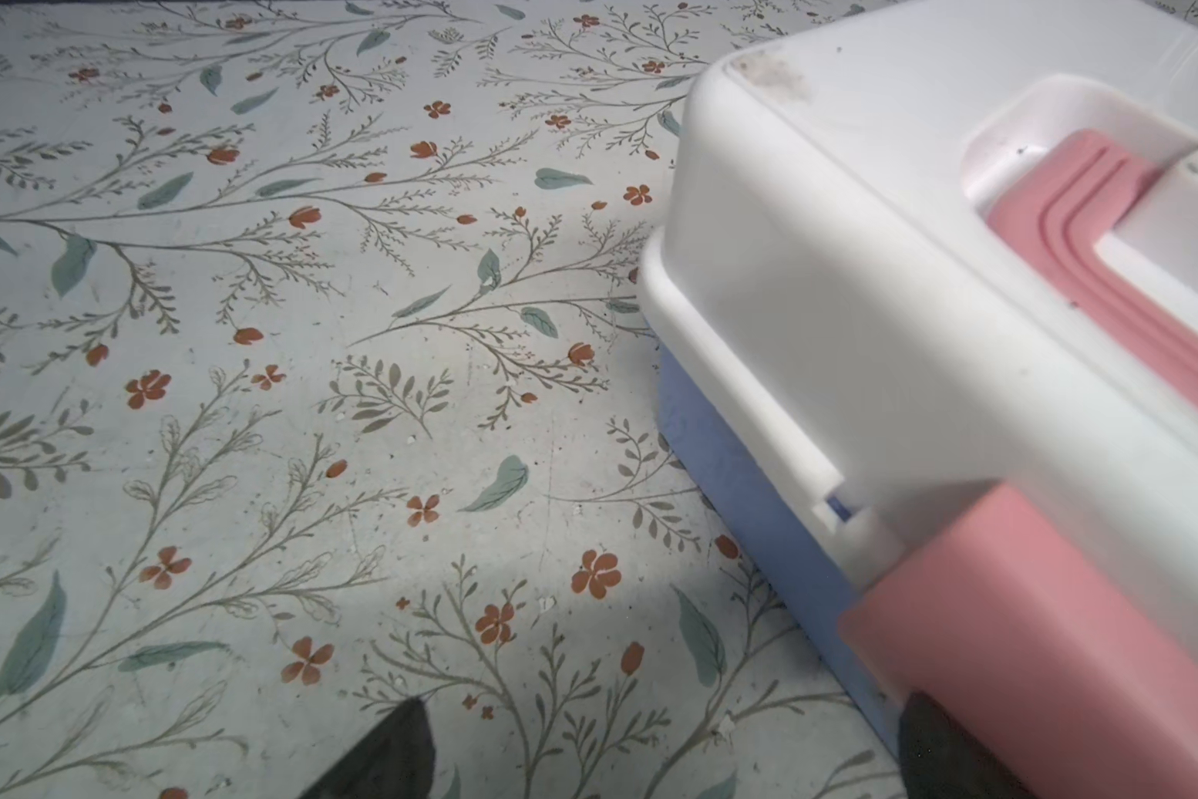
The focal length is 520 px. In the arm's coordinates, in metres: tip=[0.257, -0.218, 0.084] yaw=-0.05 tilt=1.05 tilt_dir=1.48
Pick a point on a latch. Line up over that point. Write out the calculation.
Latch: pixel (1085, 672)
Where the gripper would land: (642, 758)
Error right in the image ≈ 0.053 m
Error up in the image ≈ 0.003 m
Image right, in the arm's axes = (cos(yaw), sin(yaw)) = (cos(-0.05), sin(-0.05)) = (0.999, -0.050)
Image up, in the arm's axes = (-sin(yaw), cos(yaw)) = (0.050, 0.999)
Move = error right * image right + error up * image up = 0.053 * (0.999, -0.050) + 0.003 * (0.050, 0.999) = (0.053, 0.000) m
New position = tip + move = (0.257, -0.218) + (0.053, 0.000) = (0.310, -0.218) m
Length of the move = sqrt(0.053^2 + 0.000^2) = 0.053 m
Lined up already (within 0.02 m)? 0.053 >= 0.02, so no
